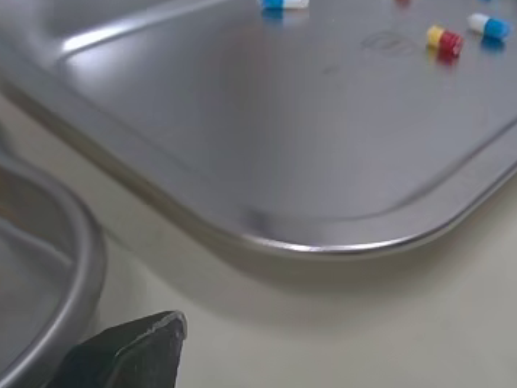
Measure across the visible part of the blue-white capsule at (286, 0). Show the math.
Actual span ≈ 2.3 cm
Edges: (259, 0), (308, 0)
Span in pixels = 308 - 259 = 49 px
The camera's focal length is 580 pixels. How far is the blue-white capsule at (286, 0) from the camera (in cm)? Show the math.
Distance from the camera = focal length * actual span / span in pixels = 580 * 2.3 / 49 = 27.2 cm
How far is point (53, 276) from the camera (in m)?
0.141
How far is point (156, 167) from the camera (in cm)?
14.3
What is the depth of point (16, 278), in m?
0.141
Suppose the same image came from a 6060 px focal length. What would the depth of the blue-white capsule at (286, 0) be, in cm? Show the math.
Distance from the camera = focal length * actual span / span in pixels = 6060 * 2.3 / 49 = 284.4 cm
